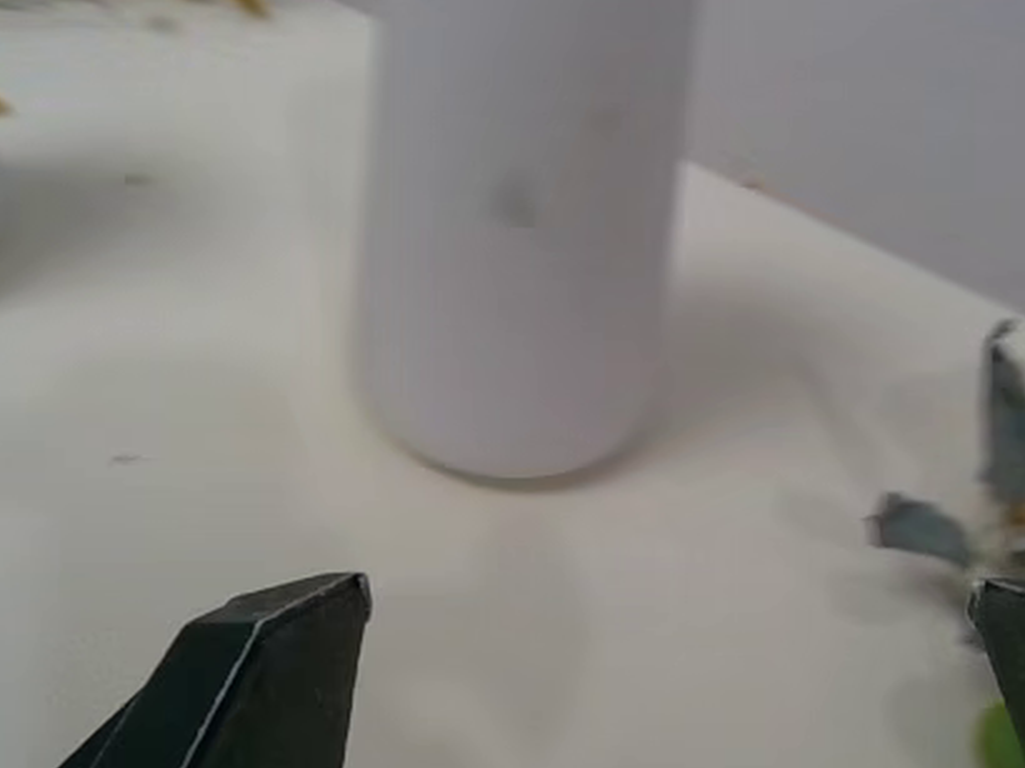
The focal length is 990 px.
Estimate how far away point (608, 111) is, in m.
0.192
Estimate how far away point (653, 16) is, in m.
0.183
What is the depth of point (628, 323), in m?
0.236
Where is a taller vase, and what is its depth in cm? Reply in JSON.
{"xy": [541, 21], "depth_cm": 18.0}
